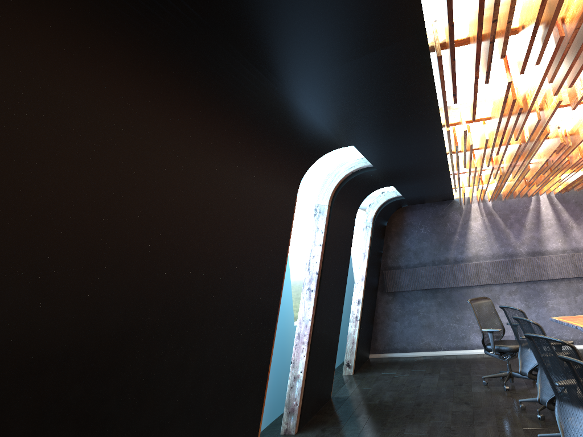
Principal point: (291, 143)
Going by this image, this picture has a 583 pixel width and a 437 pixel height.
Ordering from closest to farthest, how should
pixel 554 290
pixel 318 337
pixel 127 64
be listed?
1. pixel 127 64
2. pixel 318 337
3. pixel 554 290

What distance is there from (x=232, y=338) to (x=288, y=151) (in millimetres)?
1624

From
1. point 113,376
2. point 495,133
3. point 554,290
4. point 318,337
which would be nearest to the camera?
point 113,376

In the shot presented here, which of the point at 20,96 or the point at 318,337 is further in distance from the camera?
the point at 318,337

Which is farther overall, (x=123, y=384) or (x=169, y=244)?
(x=169, y=244)

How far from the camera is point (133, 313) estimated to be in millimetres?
2744

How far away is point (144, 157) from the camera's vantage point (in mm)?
2711

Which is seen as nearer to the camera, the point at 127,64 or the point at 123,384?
the point at 127,64

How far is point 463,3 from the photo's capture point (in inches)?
138

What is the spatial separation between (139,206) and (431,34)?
1.98m

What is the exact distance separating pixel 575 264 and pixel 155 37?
32.6ft

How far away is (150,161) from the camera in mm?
2760

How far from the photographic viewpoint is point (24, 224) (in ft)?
6.61

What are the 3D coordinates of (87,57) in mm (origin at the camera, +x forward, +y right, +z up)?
(2184, -893, 376)

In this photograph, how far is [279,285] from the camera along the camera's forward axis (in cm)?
488

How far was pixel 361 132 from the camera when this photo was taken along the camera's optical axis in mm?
4579

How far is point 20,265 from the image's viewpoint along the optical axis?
6.61 ft

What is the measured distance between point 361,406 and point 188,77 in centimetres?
590

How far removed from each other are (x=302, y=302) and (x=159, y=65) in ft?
14.7

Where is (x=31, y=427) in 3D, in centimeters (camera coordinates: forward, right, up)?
(215, -112, -122)

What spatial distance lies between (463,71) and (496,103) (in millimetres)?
805

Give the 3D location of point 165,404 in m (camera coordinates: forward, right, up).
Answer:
(3.14, -0.79, -1.64)

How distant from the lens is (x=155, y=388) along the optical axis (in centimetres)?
301
